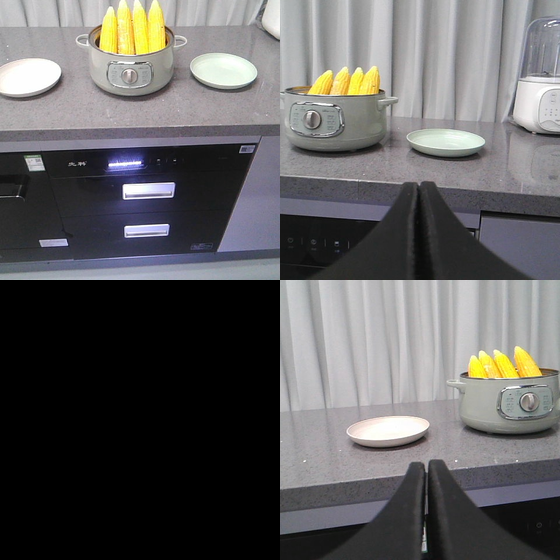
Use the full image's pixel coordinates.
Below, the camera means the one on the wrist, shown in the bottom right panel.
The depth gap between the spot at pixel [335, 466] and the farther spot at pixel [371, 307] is 17.8 in.
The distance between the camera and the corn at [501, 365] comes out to 30.4 in.
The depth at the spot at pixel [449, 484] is 3.8 in.
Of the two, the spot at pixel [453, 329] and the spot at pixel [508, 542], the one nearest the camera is the spot at pixel [508, 542].
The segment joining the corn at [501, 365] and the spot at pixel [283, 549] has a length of 25.1 in.
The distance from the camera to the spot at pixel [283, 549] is 20.1 in.
